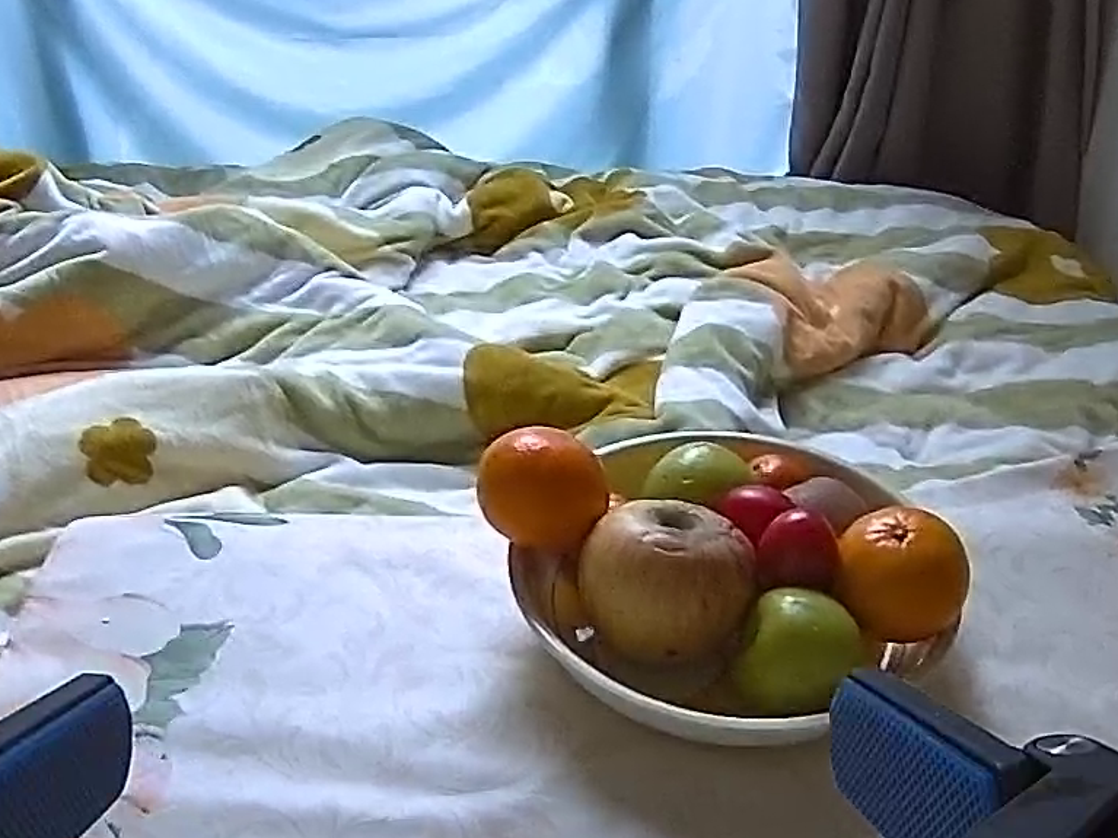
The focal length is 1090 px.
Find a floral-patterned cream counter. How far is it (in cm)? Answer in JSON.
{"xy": [362, 726], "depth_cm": 41.4}
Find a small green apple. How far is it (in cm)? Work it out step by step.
Pixel: (795, 652)
Endpoints: (780, 716), (828, 597)
Size in pixels = √((828 − 780)² + (716 − 597)²) = 128 px
True size ≈ 4.8 cm
Distance = focal length × true size / size in pixels = 1090 × 4.8 / 128 = 40.9 cm
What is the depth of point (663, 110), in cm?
161.6
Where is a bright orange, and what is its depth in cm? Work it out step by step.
Pixel: (541, 484)
Endpoints: (491, 445), (589, 529)
Size in pixels = √((589 − 491)² + (529 − 445)²) = 129 px
True size ≈ 5.2 cm
Distance = focal length × true size / size in pixels = 1090 × 5.2 / 129 = 43.9 cm
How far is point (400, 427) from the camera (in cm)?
88.7
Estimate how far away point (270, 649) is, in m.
0.451
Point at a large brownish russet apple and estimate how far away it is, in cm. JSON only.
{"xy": [665, 577], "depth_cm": 39.7}
